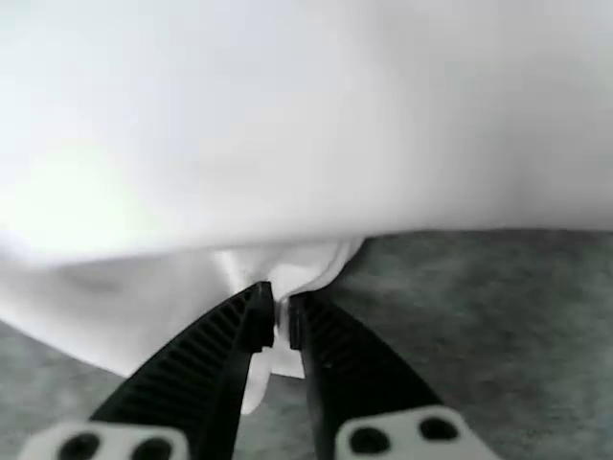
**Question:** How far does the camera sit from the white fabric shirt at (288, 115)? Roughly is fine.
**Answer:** 0.14 m

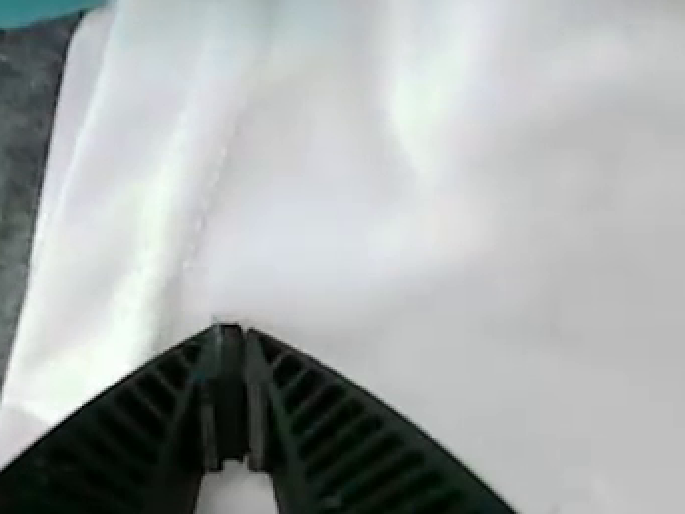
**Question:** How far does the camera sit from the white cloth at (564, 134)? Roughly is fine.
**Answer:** 0.13 m

